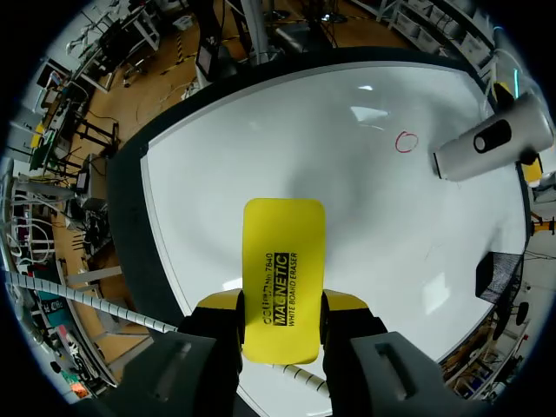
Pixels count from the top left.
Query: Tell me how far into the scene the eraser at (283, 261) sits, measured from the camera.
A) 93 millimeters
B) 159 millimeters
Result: A
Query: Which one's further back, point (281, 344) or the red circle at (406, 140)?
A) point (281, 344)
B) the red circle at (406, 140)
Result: B
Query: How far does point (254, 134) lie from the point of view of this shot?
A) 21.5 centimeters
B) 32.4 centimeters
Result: A
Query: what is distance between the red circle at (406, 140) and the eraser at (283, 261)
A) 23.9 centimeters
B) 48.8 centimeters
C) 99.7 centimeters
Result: A
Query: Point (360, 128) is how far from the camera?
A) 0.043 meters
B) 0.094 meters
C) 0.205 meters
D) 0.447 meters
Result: C
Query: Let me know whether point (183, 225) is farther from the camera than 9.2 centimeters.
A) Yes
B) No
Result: A
